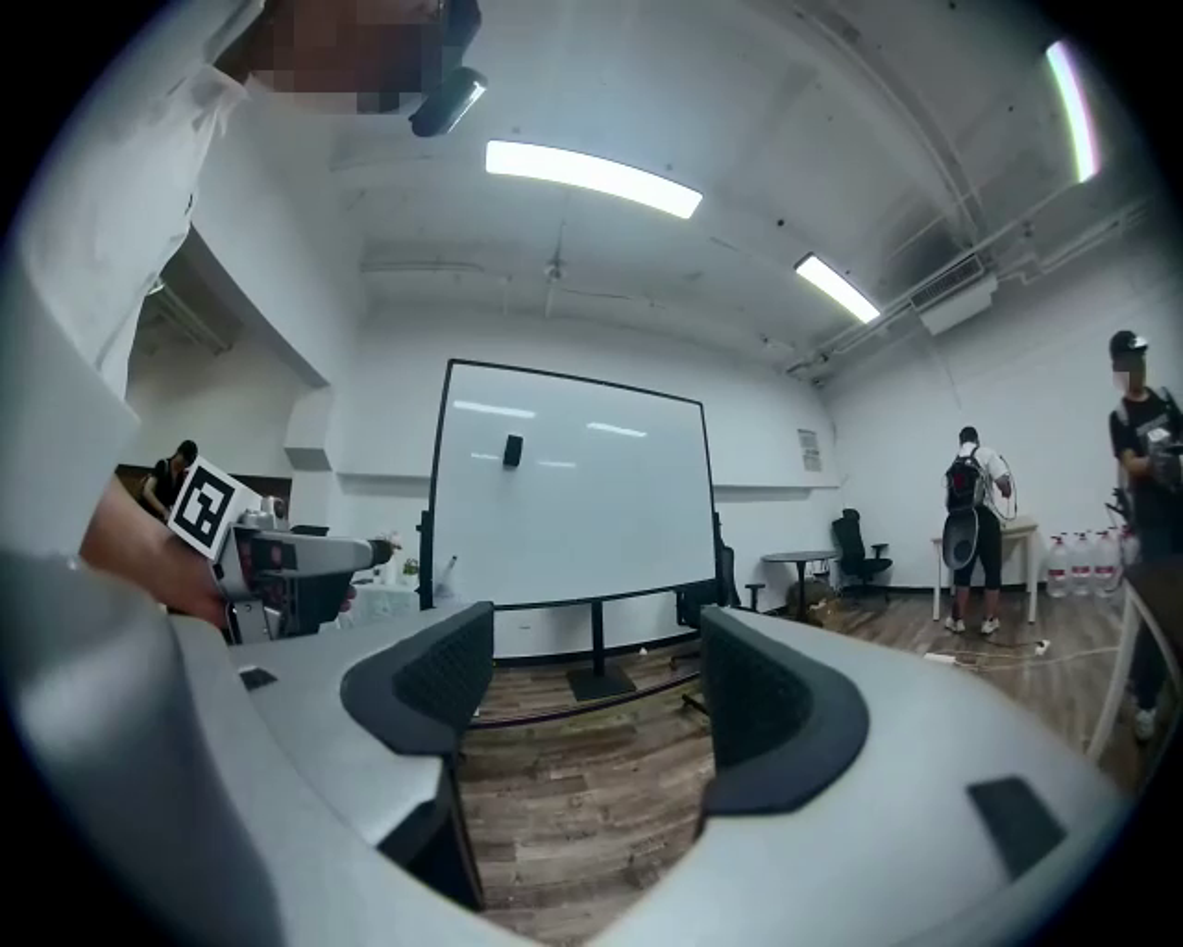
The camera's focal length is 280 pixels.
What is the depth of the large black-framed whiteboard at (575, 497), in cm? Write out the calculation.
Actual size ≈ 91.0 cm
Opposite edges: (564, 603), (589, 379)
Size in pixels = √((589 − 564)² + (603 − 379)²) = 225 px
Depth = focal length × actual size / size in pixels = 280 × 91.0 / 225 = 113.2 cm
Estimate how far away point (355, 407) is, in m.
1.901
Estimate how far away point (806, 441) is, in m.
3.210
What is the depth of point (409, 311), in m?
2.180
